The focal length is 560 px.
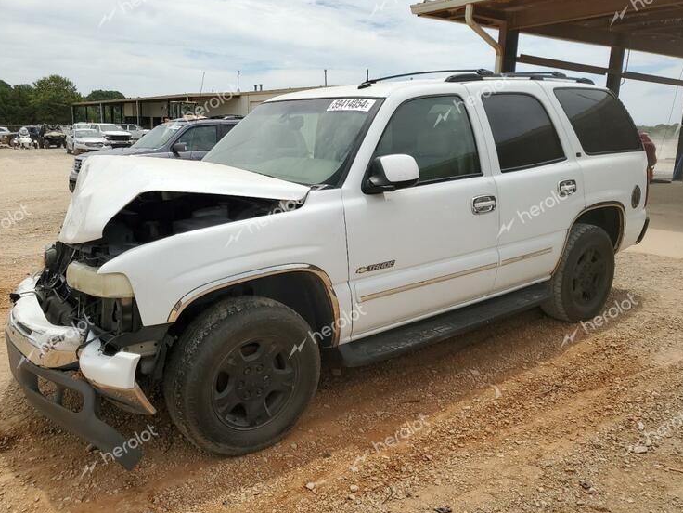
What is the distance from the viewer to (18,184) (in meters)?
15.2

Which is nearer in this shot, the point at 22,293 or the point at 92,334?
the point at 92,334

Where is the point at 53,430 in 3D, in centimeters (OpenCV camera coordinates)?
(-165, 99, 315)

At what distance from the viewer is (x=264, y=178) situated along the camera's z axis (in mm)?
3188

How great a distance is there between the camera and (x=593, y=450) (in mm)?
3050

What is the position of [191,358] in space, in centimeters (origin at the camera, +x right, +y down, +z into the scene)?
(-71, 48, 264)

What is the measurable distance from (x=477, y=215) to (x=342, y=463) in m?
1.78

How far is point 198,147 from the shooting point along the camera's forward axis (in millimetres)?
10836

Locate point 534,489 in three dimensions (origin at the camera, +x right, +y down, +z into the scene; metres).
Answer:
(0.94, 1.13, 2.72)

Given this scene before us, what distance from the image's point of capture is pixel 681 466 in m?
2.93

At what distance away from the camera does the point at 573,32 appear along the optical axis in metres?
13.0

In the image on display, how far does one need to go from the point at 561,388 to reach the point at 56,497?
120 inches

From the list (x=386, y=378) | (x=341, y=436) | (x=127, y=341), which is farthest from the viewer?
(x=386, y=378)

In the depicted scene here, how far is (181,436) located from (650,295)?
4719 millimetres

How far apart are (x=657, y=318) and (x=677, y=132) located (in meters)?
14.0

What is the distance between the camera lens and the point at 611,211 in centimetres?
491

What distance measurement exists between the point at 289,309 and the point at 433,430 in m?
1.13

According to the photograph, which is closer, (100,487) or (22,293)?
(100,487)

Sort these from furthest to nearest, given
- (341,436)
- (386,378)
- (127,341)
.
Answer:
(386,378), (341,436), (127,341)

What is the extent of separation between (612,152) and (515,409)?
2.53 meters

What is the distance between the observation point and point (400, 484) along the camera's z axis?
2.76m

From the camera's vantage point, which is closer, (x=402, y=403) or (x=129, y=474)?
(x=129, y=474)

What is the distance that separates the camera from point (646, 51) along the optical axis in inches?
591
